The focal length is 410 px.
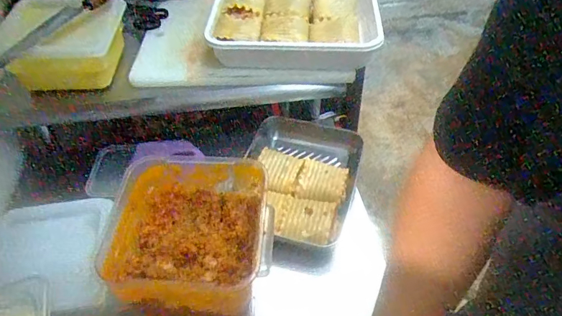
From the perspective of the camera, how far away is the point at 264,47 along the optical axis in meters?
0.653

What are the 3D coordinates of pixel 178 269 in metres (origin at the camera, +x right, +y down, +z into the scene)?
(-0.127, 0.139, 0.513)

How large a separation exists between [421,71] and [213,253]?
1.598 metres

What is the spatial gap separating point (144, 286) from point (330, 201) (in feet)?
0.999

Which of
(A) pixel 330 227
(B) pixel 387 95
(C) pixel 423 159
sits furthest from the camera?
(B) pixel 387 95

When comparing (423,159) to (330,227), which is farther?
(423,159)

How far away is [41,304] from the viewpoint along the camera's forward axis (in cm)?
52.3

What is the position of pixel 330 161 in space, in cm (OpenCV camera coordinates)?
(8.8, 0.7, 73.6)

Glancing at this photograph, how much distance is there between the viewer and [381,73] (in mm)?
1809

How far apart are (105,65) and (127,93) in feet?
0.182

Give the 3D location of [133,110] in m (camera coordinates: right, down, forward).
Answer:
(-0.245, -0.078, 0.686)

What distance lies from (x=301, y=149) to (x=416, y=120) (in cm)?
102.1

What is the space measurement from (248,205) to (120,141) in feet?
0.966

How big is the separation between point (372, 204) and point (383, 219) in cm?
7.8

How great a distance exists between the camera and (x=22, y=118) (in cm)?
64.1

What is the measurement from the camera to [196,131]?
2.395ft

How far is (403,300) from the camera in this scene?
0.401 m

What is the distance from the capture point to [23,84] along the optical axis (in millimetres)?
630

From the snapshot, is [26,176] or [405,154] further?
[405,154]

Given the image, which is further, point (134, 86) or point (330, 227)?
point (134, 86)

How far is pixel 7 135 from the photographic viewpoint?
0.639m

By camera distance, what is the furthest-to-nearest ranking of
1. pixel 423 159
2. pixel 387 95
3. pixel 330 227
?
pixel 387 95 > pixel 423 159 > pixel 330 227

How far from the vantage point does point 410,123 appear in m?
1.642
